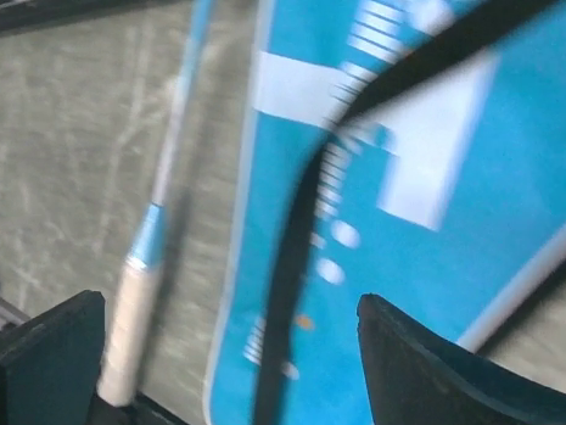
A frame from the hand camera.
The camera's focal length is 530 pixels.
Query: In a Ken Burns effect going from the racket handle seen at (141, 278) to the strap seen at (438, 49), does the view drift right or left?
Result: right
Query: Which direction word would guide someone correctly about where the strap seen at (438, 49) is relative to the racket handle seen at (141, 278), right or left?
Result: right
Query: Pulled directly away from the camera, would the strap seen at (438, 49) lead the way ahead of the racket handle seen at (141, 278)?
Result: no
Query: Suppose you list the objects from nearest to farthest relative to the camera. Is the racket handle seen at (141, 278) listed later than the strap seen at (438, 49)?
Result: yes
